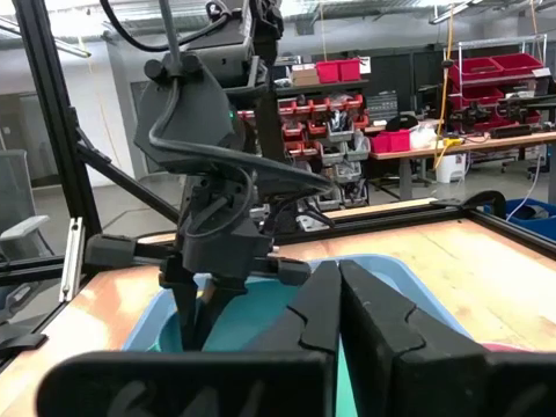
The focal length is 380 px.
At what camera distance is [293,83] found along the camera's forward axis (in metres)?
2.223

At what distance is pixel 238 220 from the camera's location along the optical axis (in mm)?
272

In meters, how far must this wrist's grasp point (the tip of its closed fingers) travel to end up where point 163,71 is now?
0.206

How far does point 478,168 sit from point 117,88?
4.586 m

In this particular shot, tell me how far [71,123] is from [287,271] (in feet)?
1.687

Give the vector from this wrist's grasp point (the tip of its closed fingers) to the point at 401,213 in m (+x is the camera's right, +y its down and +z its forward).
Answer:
(0.242, -0.008, 0.658)

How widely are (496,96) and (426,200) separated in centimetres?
333.7

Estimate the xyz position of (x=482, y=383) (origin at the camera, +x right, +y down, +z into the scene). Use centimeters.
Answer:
(1.9, 1.6, 3.3)

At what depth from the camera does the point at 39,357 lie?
455mm

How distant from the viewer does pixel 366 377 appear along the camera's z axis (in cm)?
7.3

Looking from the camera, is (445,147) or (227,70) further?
(445,147)

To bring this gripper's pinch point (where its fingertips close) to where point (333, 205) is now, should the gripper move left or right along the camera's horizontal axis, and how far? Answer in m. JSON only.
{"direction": "right", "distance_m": 0.326}

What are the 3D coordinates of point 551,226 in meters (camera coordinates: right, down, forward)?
(1.797, 0.117, 2.320)

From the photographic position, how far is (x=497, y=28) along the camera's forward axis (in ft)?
15.406

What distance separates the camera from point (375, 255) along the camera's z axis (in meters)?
0.543

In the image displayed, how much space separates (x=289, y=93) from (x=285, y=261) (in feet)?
6.568

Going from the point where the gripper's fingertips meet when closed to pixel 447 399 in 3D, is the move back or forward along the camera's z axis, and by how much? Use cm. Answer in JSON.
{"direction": "back", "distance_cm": 6.8}

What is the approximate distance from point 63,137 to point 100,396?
0.715 meters

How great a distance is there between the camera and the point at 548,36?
4.569 meters

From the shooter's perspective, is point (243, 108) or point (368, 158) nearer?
point (243, 108)

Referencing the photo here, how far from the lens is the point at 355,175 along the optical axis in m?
2.235

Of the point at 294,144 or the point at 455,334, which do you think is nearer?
the point at 455,334

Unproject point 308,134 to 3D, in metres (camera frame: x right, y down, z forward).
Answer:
(0.193, -0.452, 2.290)

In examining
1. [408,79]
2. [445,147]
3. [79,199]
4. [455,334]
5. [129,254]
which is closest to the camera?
[455,334]

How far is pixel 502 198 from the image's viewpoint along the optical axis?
0.721m

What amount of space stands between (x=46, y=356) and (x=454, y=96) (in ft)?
12.415

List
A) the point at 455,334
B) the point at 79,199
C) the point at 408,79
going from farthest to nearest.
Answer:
the point at 408,79, the point at 79,199, the point at 455,334
